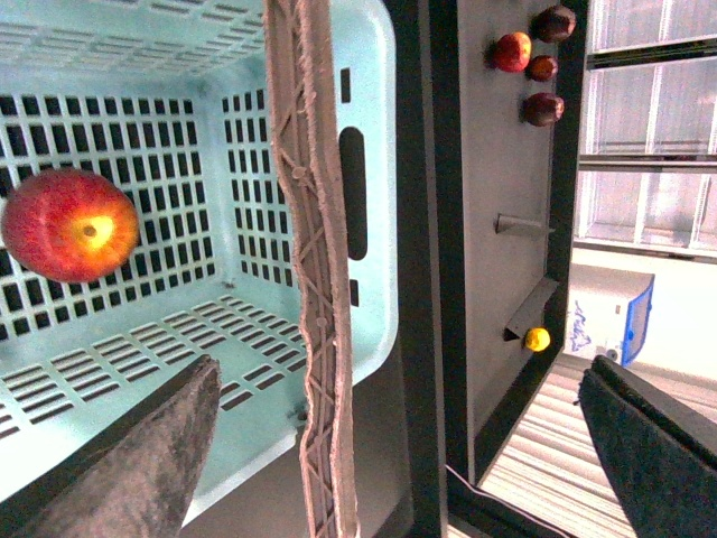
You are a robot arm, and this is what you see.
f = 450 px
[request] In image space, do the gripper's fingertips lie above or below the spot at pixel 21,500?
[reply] Above
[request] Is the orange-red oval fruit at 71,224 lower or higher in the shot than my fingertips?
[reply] Higher
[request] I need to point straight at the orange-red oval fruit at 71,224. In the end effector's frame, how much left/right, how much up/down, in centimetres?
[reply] Left by 19.9 cm, down by 4.9 cm
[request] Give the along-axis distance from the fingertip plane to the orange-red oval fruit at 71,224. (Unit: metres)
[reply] 0.195 m
